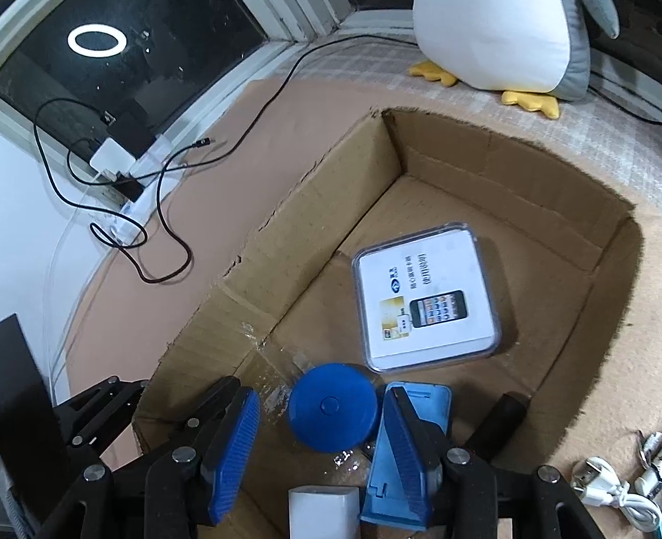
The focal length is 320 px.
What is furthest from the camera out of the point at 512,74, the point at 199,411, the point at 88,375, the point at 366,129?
the point at 88,375

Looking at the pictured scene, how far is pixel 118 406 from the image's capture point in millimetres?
149

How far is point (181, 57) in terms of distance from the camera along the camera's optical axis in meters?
0.376

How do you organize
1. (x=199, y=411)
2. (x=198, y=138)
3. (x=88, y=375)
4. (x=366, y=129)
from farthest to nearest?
1. (x=198, y=138)
2. (x=88, y=375)
3. (x=366, y=129)
4. (x=199, y=411)

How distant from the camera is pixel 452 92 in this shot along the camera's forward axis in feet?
0.859

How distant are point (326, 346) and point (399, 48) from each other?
15.17 inches

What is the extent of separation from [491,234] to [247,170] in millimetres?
245

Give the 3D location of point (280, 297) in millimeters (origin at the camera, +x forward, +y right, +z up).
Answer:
(203, -33, -18)

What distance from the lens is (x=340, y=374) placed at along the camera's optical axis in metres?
0.164

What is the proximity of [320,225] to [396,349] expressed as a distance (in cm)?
9.2

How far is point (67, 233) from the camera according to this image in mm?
320

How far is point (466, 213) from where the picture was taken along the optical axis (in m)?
0.192

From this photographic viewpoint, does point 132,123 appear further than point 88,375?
Yes

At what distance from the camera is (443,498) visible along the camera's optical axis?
0.057m

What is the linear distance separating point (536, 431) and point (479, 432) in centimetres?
3.4

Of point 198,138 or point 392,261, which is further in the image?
point 198,138

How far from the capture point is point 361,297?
0.167m

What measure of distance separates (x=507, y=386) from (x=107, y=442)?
9.27 inches

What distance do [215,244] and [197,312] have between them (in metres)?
0.133

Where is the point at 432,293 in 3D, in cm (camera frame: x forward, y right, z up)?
(15.0, 5.0, -1.1)

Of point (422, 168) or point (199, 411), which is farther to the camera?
point (422, 168)

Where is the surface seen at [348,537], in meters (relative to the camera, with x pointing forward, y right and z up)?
(0.111, 0.010, -0.127)

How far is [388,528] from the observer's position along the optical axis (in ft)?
0.409
